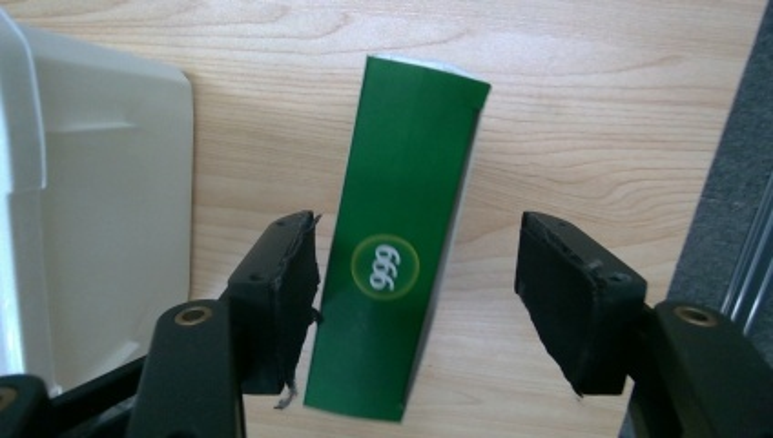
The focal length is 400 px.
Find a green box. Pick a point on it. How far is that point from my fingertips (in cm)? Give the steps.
Where the fingertips would meet: pixel (417, 241), depth ≈ 11.2 cm
Green box: pixel (422, 101), depth ≈ 11.4 cm
Forward = object depth - fingertip depth = 11.4 - 11.2 = 0.2 cm
Right of the fingertips ≈ 0.2 cm
Down from the fingertips ≈ -4.0 cm
Total distance = sqrt(forward^2 + right^2 + down^2) = sqrt(0.2^2 + 0.2^2 + (-4.0)^2) = 4.0 cm
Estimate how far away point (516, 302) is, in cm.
25.0
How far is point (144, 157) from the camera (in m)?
0.183
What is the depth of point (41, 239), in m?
0.128
